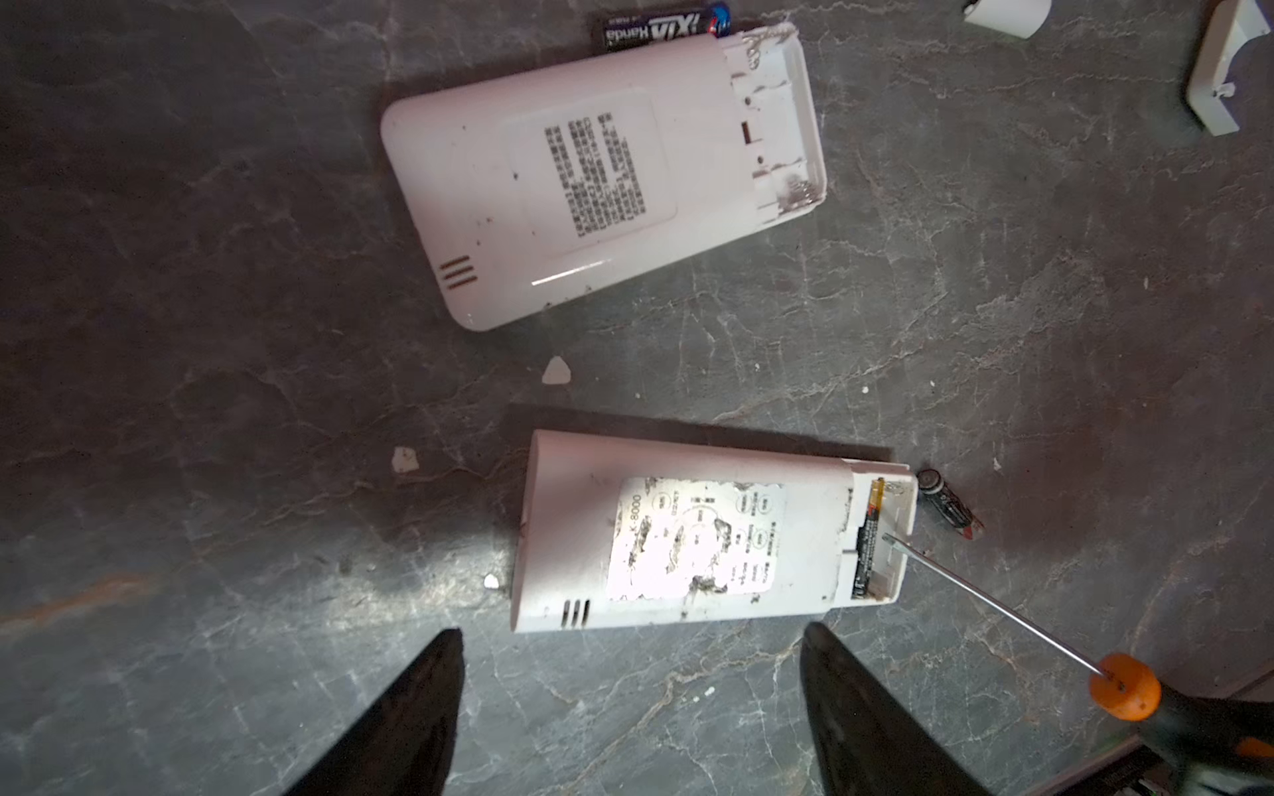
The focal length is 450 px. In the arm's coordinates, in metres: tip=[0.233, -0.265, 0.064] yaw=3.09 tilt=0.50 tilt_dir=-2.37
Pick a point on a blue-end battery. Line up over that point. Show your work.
Blue-end battery: at (630, 31)
Where the gripper would land: (581, 571)
Gap right in the picture ≈ 0.018 m
Gap up in the picture ≈ 0.143 m
Picture right, in the arm's axes = (cos(yaw), sin(yaw)) = (cos(3.09), sin(3.09)) = (-0.999, 0.052)
Picture up, in the arm's axes = (-sin(yaw), cos(yaw)) = (-0.052, -0.999)
Move = gap right · picture right + gap up · picture up = 0.018 · (-0.999, 0.052) + 0.143 · (-0.052, -0.999) = (-0.025, -0.142) m
Target = tip + move = (0.233, -0.265) + (-0.025, -0.142) = (0.208, -0.407) m
Distance to move = √((-0.025)² + (-0.142)²) = 0.144 m
Lined up to begin with (within 0.02 m)? 0.144 ≥ 0.02, so no
